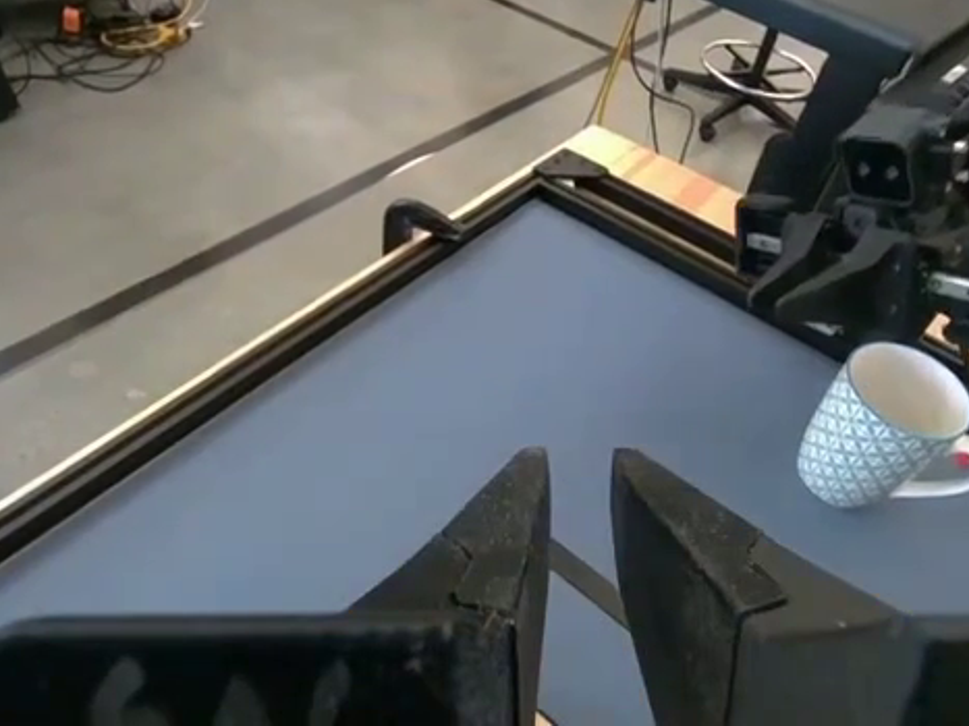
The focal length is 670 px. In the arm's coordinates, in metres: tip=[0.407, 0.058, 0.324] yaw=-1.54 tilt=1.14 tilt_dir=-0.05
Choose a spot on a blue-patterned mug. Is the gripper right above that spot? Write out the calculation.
Blue-patterned mug: pixel (882, 424)
Going straight down, the gripper lands: below the picture
Offset right in the picture ≈ 0.255 m
Offset up in the picture ≈ 0.207 m
Picture right, in the arm's axes = (cos(yaw), sin(yaw)) = (cos(-1.54), sin(-1.54)) = (0.031, -1.000)
Picture up, in the arm's axes = (-sin(yaw), cos(yaw)) = (1.000, 0.031)
Move = offset right × picture right + offset up × picture up = 0.255 × (0.031, -1.000) + 0.207 × (1.000, 0.031) = (0.215, -0.249) m
Goal = tip + move = (0.407, 0.058) + (0.215, -0.249) = (0.622, -0.191) m
Distance to move = √(0.215² + (-0.249)²) = 0.329 m
Lined up (within 0.02 m)? 0.329 ≥ 0.02, so no
